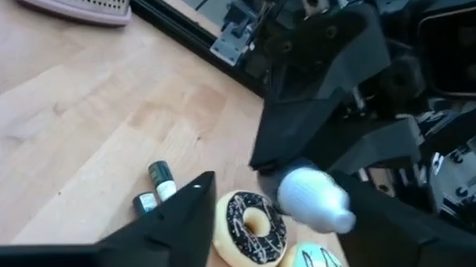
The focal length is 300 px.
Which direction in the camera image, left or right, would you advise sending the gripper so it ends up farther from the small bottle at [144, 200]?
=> right
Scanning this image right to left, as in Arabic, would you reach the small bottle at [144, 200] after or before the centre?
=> after
